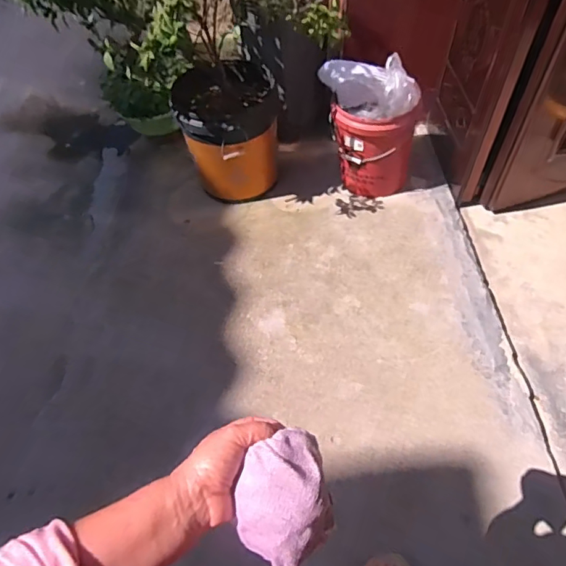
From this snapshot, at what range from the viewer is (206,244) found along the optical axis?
70.45 inches

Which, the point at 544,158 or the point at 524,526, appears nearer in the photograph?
the point at 524,526

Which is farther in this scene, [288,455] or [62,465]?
[62,465]

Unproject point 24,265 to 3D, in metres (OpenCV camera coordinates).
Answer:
(-0.942, -0.070, 1.874)

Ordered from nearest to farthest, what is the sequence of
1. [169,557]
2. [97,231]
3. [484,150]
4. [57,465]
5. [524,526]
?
[169,557]
[524,526]
[57,465]
[484,150]
[97,231]

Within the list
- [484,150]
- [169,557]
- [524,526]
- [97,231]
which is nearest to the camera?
[169,557]

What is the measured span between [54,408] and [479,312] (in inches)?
53.26

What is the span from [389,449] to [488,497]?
273 mm

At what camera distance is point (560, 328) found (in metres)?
1.565

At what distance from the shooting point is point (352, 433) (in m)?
1.361

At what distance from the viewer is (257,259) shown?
5.696ft

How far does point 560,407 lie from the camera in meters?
1.406

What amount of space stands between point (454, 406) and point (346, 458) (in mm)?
353

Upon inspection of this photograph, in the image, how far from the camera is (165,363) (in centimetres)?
157.9

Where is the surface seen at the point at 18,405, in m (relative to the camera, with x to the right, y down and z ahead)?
(-0.794, 0.366, 1.569)

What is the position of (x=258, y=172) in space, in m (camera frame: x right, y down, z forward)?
(-0.086, -0.418, 1.831)

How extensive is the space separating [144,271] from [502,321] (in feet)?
3.987

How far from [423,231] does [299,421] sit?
32.88 inches

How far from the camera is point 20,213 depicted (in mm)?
1983

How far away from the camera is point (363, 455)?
1334 millimetres

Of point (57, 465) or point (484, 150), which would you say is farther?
point (484, 150)

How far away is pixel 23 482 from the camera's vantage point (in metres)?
1.426

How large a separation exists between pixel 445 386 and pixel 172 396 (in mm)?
821
